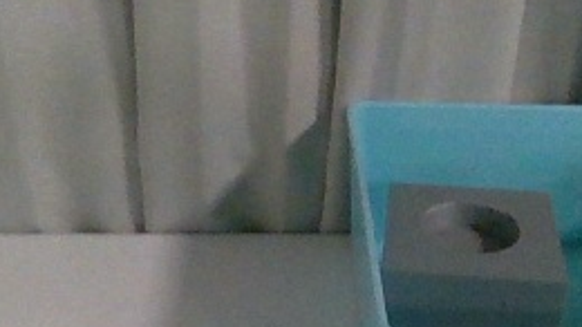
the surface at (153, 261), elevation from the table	0.000 metres
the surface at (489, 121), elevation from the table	0.101 metres
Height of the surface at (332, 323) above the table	0.000 metres
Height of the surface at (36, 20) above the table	0.156 metres
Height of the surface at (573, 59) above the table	0.126 metres
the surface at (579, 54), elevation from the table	0.129 metres
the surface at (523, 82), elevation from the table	0.113 metres
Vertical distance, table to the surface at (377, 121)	0.101 metres
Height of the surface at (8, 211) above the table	0.023 metres
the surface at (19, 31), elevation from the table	0.149 metres
